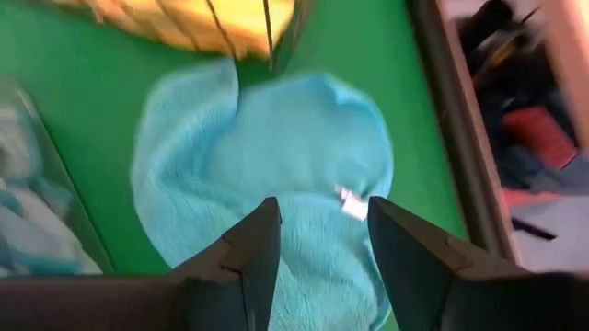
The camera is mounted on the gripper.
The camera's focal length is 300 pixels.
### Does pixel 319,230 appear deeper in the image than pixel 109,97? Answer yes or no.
no

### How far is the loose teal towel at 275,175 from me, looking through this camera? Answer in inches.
8.9

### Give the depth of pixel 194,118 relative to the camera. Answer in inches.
7.6

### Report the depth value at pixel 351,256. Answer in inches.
8.1

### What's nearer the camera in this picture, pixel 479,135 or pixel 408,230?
pixel 408,230

